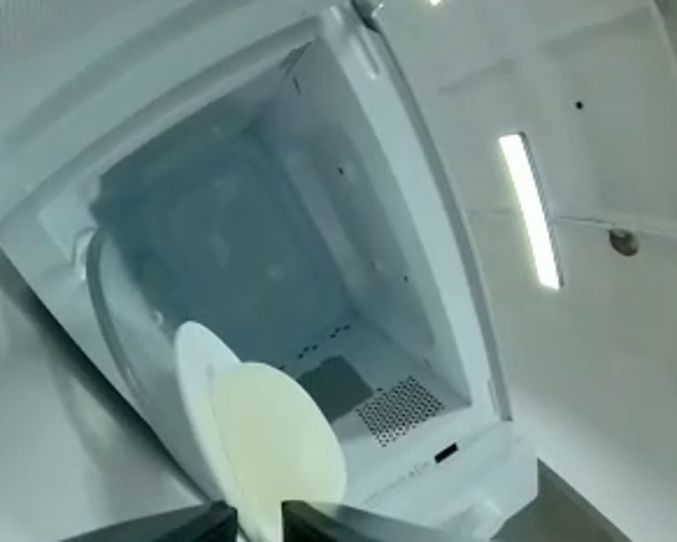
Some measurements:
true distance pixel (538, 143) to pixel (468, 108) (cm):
85.3
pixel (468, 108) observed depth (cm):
360.0
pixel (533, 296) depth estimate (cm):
377.6
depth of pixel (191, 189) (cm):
38.9
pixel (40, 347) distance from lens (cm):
14.9
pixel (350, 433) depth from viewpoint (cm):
29.7
